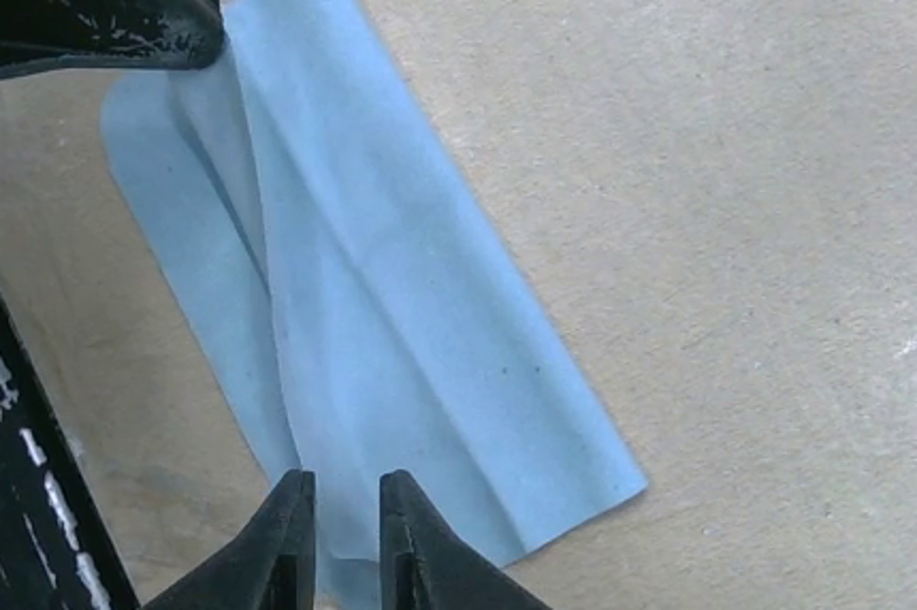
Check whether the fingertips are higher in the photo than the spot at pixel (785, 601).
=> Yes.
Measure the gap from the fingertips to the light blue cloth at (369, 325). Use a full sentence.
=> From the end effector fingertips to the light blue cloth at (369, 325) it is 0.04 meters.
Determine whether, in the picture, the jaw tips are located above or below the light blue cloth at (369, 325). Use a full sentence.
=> The jaw tips appear below the light blue cloth at (369, 325) in the picture.
